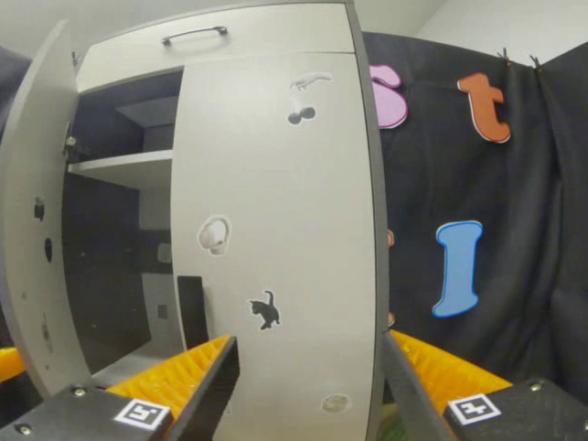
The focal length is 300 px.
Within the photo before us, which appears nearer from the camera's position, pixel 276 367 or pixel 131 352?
pixel 276 367

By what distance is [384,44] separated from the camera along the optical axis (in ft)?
2.464

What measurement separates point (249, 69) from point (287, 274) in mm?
336

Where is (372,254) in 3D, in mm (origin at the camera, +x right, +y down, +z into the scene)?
(100, 50, 362)

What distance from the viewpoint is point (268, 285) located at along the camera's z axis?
0.363 metres

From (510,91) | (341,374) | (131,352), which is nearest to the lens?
(341,374)

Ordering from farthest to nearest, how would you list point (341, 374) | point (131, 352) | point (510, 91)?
point (510, 91)
point (131, 352)
point (341, 374)

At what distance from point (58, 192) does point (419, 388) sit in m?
0.557

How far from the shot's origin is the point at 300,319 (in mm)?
360

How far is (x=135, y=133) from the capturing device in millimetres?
633

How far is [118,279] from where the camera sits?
56.4 centimetres

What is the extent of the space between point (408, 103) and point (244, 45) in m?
0.523

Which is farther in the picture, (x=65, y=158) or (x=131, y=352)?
(x=131, y=352)

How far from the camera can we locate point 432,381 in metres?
0.092

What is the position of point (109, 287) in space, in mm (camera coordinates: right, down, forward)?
(-395, 163, 525)

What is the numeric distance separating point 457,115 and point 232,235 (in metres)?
0.743

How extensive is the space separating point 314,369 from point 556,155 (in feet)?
3.219

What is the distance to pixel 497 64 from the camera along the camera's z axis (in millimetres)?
720

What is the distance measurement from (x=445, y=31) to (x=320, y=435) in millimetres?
2218

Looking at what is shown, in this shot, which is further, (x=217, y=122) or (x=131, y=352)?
(x=131, y=352)

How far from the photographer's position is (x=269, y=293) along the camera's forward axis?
1.189ft

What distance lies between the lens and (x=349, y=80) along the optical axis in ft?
1.229

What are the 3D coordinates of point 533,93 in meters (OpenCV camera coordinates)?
(0.829, -0.500, 0.680)
